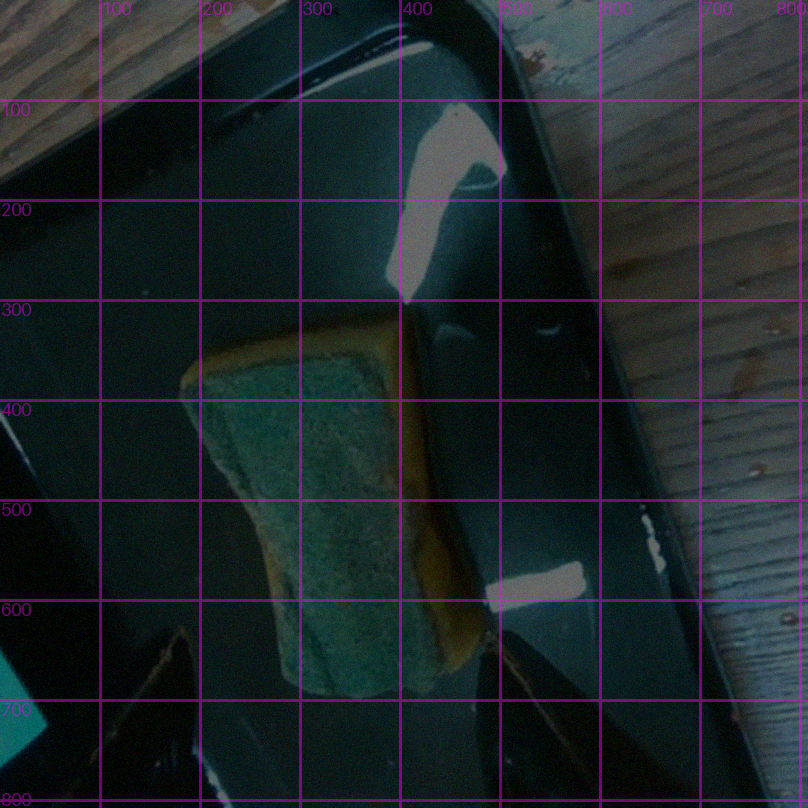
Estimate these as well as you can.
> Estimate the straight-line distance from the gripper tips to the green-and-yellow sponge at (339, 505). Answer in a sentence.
From the end effector fingertips to the green-and-yellow sponge at (339, 505) it is 8.4 cm.
